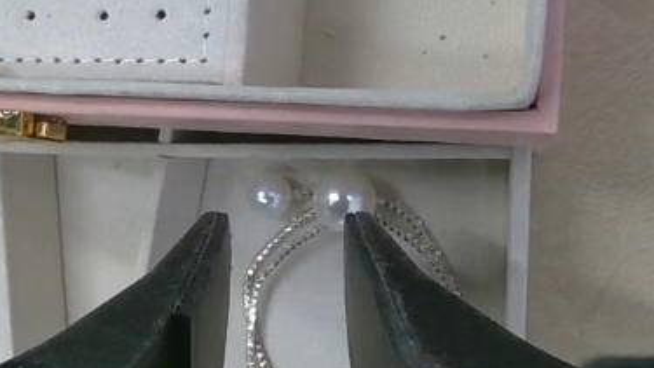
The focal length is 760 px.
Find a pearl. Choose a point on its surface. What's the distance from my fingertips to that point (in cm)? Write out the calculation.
Where the fingertips would meet: pixel (284, 227), depth: about 15.0 cm
Pearl: pixel (347, 190), depth: about 19.3 cm
Ahead = object depth - fingertip depth = 19.3 - 15.0 = 4.3 cm
Right of the fingertips: about 1.6 cm
Down from the fingertips: about -0.5 cm
Distance = sqrt(ahead^2 + right^2 + down^2) = sqrt(4.3^2 + 1.6^2 + (-0.5)^2) = 4.6 cm
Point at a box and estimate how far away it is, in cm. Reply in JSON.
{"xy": [405, 49], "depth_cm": 15.8}
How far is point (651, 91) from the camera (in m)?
0.184
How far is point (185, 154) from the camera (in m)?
0.185
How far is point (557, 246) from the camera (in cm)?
18.8
